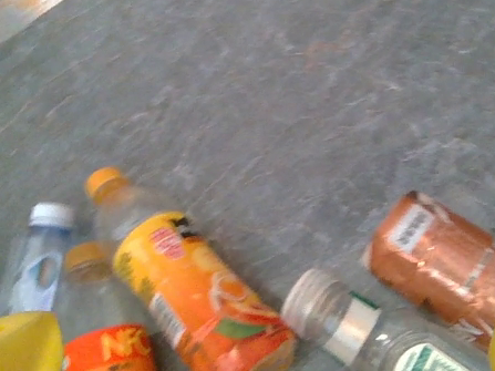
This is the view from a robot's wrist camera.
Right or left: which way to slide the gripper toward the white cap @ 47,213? Left
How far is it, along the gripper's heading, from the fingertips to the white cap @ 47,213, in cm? 23.4 centimeters
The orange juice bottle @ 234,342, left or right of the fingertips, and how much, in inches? 0.9 inches left
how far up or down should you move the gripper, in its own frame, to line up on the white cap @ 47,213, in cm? 11.4 centimeters down
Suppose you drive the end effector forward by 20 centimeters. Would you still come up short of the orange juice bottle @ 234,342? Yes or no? No
